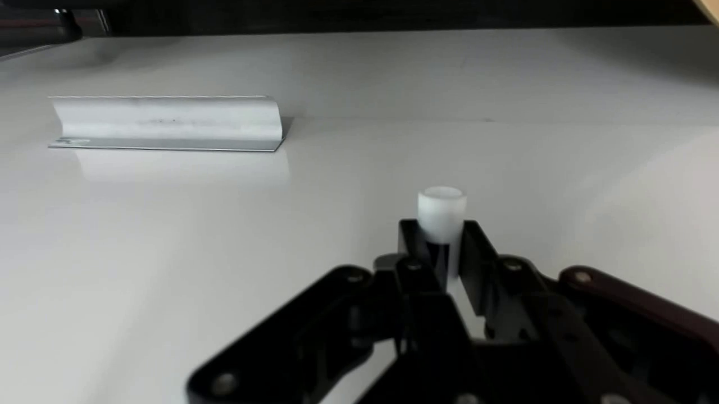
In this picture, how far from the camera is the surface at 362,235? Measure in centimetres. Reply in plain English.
The surface at 362,235 has a depth from the camera of 33.7 centimeters.
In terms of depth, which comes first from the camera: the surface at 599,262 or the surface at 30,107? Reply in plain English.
Of the surface at 599,262 and the surface at 30,107, the shallower in depth is the surface at 599,262.
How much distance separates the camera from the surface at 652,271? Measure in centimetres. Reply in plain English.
Measured from the camera, the surface at 652,271 is 28.4 centimeters away.
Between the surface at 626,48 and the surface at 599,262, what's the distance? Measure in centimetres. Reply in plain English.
The direct distance between the surface at 626,48 and the surface at 599,262 works out to 80.8 centimeters.
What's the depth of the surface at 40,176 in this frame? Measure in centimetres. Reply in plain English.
The depth of the surface at 40,176 is 47.5 centimeters.
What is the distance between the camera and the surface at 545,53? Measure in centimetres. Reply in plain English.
The camera is separated from the surface at 545,53 by 90.0 centimeters.
